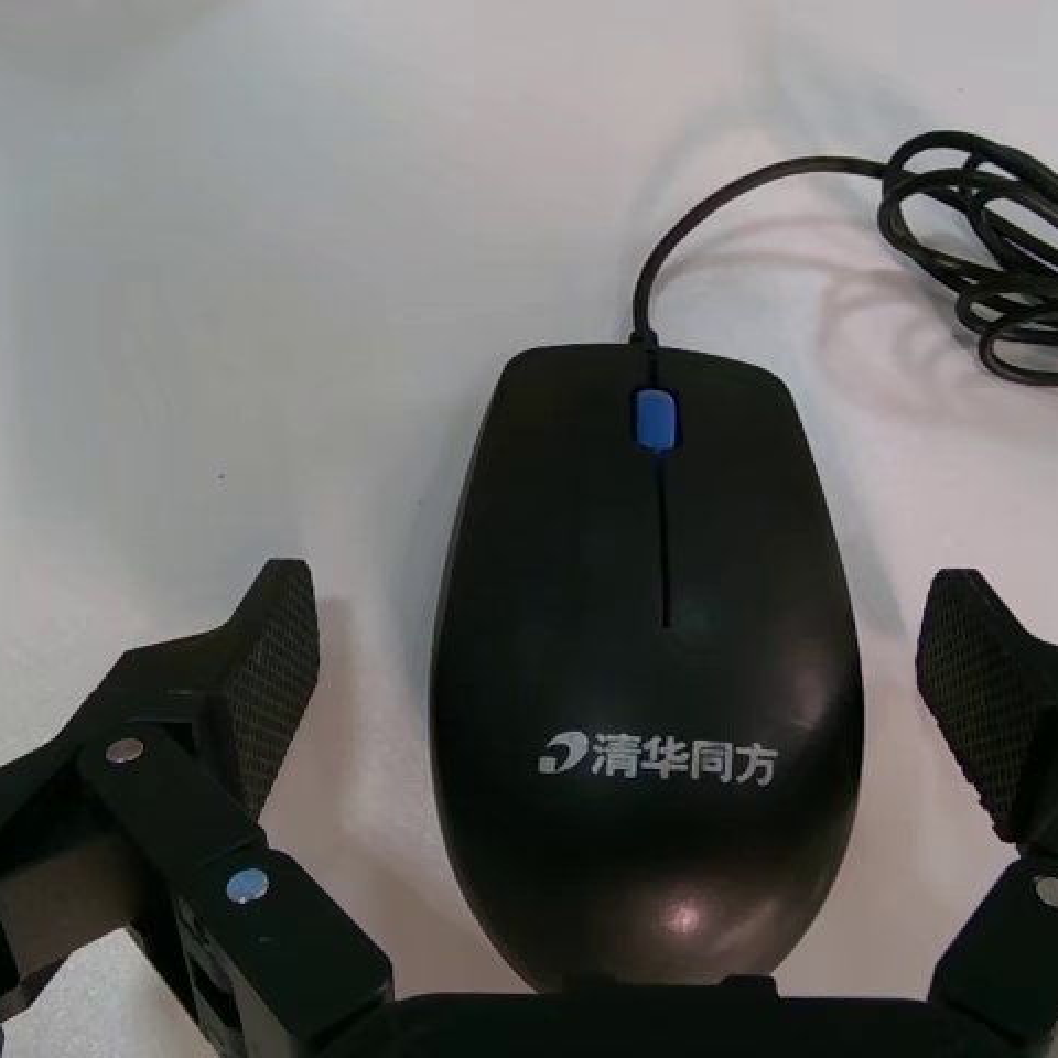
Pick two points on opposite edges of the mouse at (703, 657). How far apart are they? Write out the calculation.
True size ≈ 6.1 cm
Edges: (434, 670), (859, 651)
Apparent size = sqrt((859 - 434)^2 + (670 - 651)^2) = 425 px
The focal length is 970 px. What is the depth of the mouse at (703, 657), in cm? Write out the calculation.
Distance from the camera = focal length * true size / apparent size = 970 * 6.1 / 425 = 13.9 cm
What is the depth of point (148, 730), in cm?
10.2
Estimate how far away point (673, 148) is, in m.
0.226
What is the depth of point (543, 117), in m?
0.226
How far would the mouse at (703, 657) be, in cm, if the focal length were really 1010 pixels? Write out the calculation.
Distance from the camera = focal length * true size / apparent size = 1010 * 6.1 / 425 = 14.5 cm
